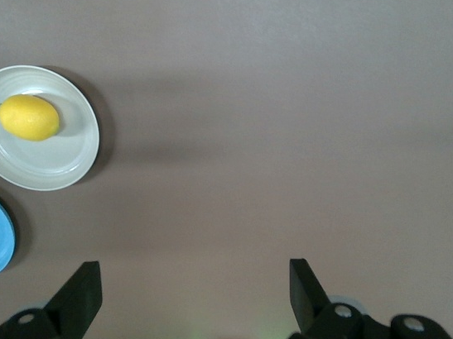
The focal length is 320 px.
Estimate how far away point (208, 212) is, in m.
0.551
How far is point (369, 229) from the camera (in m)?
0.559
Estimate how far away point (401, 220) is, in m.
0.554
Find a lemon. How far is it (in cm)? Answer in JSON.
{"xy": [26, 116], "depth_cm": 43.4}
